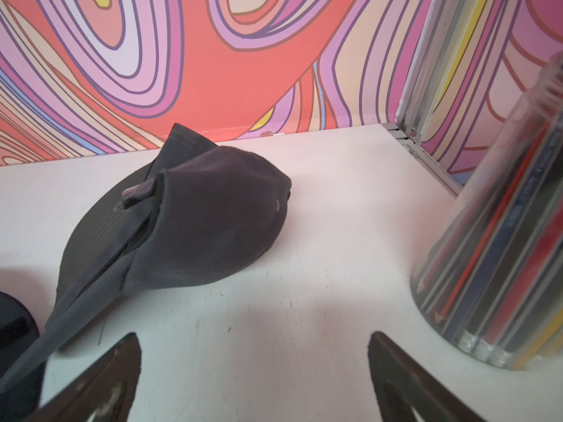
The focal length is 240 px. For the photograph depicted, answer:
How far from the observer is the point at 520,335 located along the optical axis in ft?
0.47

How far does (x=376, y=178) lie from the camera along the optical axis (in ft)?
1.04

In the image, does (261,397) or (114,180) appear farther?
(114,180)

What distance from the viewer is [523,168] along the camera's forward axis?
0.369ft

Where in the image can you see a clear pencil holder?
(523,238)

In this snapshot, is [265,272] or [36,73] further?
[36,73]

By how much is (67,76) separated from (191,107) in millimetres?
188

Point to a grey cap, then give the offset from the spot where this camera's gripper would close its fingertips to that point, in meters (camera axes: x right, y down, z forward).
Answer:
(201,226), offset (-0.033, -0.043, 0.025)

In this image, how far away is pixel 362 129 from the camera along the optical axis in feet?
1.32

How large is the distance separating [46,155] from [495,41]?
68.8cm

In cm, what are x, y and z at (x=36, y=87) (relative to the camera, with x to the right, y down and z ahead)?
(-38.7, -18.3, 33.1)

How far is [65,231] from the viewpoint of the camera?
0.26 metres

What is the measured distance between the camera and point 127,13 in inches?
11.86

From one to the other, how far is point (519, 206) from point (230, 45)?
36.7 cm

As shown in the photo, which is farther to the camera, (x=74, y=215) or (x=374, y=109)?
(x=374, y=109)

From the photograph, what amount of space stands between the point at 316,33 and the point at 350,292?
33.8 centimetres

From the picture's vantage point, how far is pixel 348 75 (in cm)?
39.3

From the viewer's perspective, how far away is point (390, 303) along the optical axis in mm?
201

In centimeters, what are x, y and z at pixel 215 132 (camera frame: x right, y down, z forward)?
(-12.1, -13.3, 41.6)
